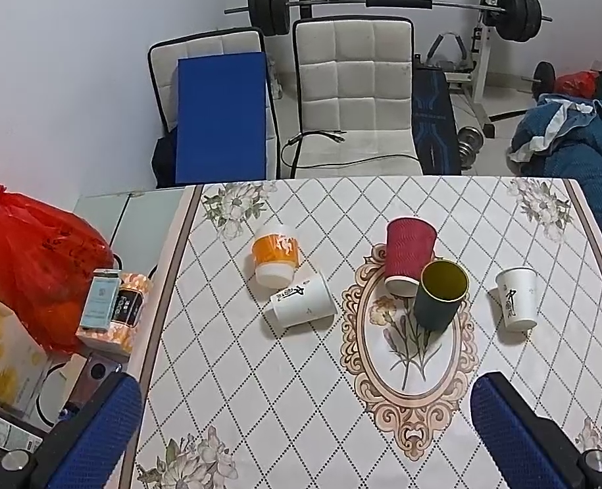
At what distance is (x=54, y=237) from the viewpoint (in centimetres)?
60.6

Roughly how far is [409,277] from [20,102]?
82.2 centimetres

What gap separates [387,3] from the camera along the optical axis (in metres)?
1.76

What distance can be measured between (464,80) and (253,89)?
5.366 feet

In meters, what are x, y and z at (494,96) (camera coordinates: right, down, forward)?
(1.276, -0.989, 2.341)

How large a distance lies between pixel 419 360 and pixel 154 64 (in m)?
1.25

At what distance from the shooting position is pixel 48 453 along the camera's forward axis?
0.07 metres

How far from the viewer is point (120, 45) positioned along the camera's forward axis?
1027 millimetres

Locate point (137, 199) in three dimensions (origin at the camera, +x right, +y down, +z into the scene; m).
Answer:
(-0.377, -0.106, 0.878)

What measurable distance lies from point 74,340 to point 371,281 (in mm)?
533

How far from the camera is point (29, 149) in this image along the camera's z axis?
70.2 centimetres

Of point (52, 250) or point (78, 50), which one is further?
point (78, 50)

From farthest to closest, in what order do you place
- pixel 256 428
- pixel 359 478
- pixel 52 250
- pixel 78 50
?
pixel 78 50
pixel 52 250
pixel 256 428
pixel 359 478

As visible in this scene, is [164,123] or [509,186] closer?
[509,186]

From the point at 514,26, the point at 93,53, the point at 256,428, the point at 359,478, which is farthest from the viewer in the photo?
the point at 514,26

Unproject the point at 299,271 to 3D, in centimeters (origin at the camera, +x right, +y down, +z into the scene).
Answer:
(-0.3, 4.7, 71.0)

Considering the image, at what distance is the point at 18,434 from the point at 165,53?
3.993 ft

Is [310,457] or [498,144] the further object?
[498,144]

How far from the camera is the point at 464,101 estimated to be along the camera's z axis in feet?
7.51

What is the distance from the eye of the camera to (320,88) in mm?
1344

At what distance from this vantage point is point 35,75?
0.68 meters

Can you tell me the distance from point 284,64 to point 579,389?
2.24m

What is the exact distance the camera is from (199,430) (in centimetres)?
54.6
